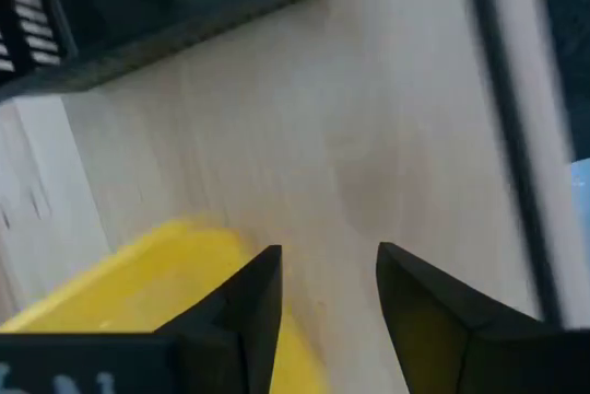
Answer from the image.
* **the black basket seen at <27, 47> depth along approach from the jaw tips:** 7.1cm
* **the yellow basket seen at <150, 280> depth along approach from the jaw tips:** 6.2cm
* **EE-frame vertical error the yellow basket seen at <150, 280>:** down by 4.9cm
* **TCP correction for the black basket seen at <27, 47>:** left by 12.9cm; up by 6.4cm
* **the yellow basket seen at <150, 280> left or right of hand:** left
